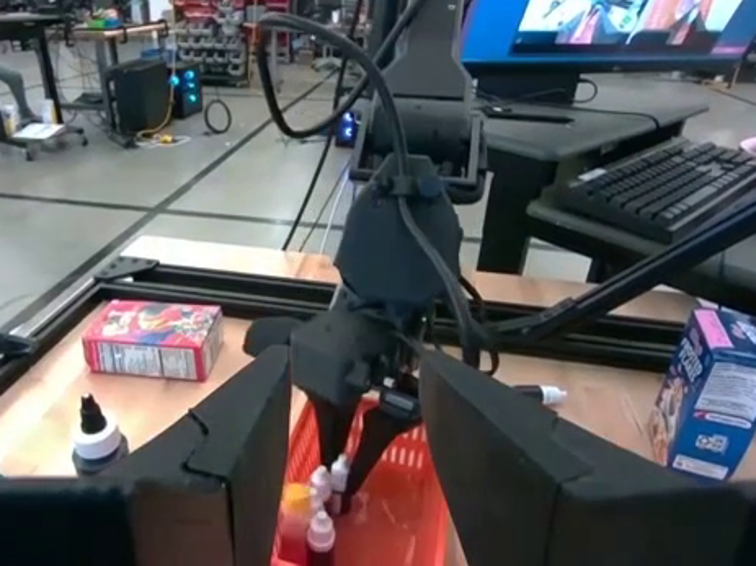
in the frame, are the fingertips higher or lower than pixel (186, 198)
lower
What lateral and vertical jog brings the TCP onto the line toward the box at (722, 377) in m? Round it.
right 0.28 metres, down 0.13 metres
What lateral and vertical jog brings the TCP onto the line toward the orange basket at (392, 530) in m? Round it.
right 0.05 metres, down 0.24 metres
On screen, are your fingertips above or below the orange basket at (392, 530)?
above
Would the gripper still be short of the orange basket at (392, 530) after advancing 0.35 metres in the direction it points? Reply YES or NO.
NO
